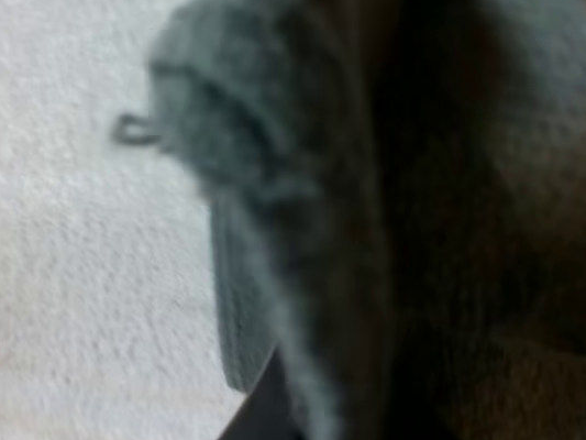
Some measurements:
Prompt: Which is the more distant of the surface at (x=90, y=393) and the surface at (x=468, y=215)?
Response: The surface at (x=90, y=393).

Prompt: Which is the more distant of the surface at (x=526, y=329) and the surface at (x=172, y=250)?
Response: The surface at (x=172, y=250).

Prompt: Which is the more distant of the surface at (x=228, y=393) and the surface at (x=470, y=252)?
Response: The surface at (x=228, y=393).

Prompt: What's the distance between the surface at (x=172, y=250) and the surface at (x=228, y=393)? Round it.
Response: 6 cm.

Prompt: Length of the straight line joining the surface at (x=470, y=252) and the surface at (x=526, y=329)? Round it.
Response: 2 cm.

